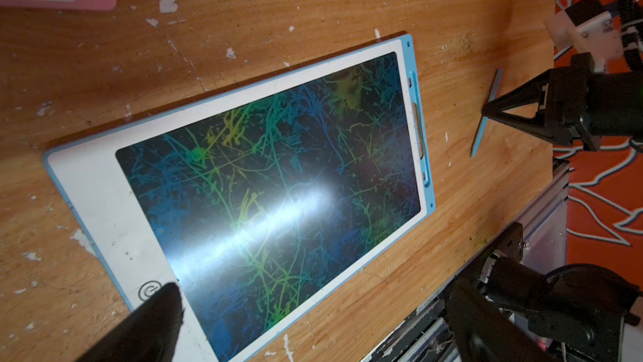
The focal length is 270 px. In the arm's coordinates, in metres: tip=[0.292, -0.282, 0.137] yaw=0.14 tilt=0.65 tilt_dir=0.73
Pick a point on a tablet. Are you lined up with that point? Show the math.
Tablet: at (245, 196)
Spot straight below the gripper: (230, 205)
Offset right in the picture ≈ 0.012 m
Offset up in the picture ≈ 0.003 m
Picture right, in the arm's axes = (cos(yaw), sin(yaw)) = (cos(0.14), sin(0.14)) = (0.990, 0.140)
Picture up, in the arm's axes = (-sin(yaw), cos(yaw)) = (-0.140, 0.990)
Move = offset right * picture right + offset up * picture up = 0.012 * (0.990, 0.140) + 0.003 * (-0.140, 0.990) = (0.011, 0.005) m
Goal = tip + move = (0.292, -0.282) + (0.011, 0.005) = (0.303, -0.277) m
Distance to move = sqrt(0.011^2 + 0.005^2) = 0.012 m
Lined up (within 0.02 m)? 0.012 < 0.02, so yes
